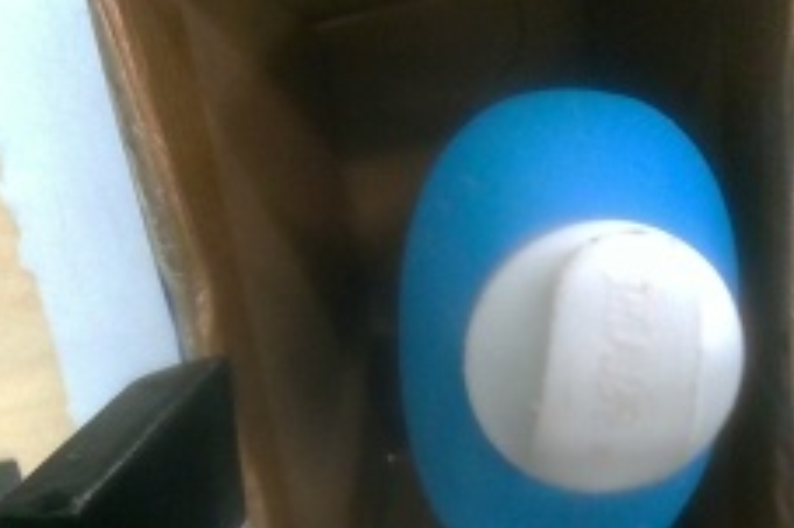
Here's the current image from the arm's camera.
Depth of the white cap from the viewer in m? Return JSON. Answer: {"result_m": 0.082}
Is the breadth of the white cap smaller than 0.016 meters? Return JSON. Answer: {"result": false}
